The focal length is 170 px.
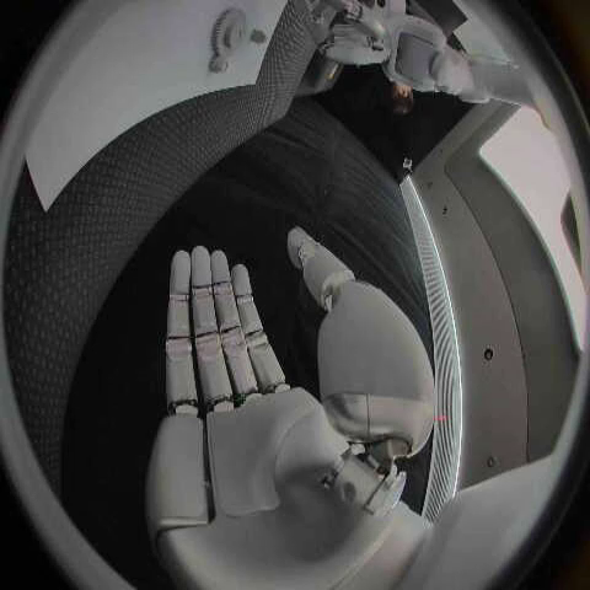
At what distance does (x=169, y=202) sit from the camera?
21.8 centimetres

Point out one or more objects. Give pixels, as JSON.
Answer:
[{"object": "black table", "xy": [137, 221]}]

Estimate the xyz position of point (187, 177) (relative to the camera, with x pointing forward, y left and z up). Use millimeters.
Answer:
(236, 184, 169)

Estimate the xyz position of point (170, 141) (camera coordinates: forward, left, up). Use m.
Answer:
(0.150, 0.160, 0.165)

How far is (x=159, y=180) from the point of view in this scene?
0.556 ft

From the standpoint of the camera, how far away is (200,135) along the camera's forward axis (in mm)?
204

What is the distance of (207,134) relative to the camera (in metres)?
0.218

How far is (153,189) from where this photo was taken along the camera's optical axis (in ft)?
0.547

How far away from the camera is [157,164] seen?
0.496 feet

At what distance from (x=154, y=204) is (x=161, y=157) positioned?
0.195 ft

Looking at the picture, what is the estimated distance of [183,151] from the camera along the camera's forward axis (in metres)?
0.188

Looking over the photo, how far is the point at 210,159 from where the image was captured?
0.910 ft
